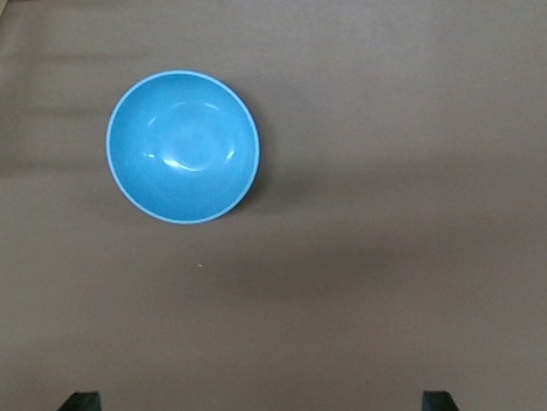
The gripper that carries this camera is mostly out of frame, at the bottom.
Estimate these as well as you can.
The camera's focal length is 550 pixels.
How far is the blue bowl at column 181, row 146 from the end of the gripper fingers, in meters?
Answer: around 0.376 m
